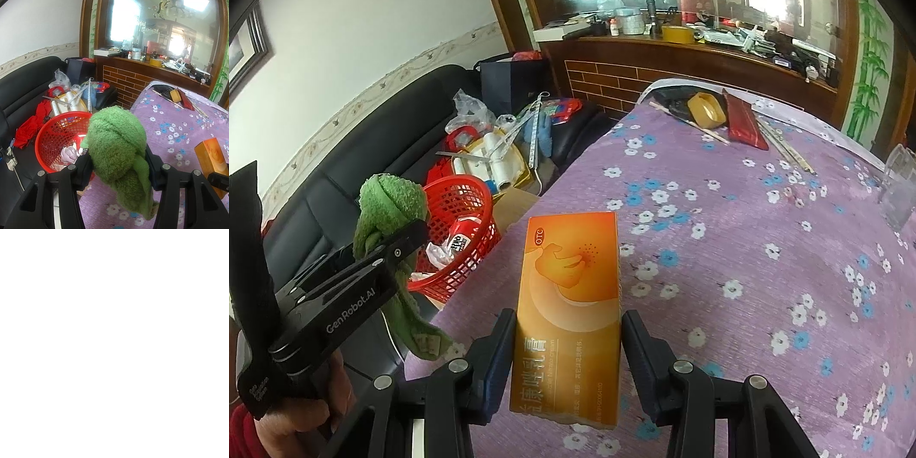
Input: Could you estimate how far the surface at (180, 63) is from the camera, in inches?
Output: 30.4
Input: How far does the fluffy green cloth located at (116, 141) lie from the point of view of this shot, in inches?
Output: 3.3
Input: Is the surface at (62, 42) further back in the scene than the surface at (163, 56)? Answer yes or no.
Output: Yes.
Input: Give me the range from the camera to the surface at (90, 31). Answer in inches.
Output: 42.0
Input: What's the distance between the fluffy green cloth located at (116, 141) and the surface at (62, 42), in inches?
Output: 61.9
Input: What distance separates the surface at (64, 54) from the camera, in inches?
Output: 47.1
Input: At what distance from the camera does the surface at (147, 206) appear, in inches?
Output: 2.9
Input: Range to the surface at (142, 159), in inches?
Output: 3.3
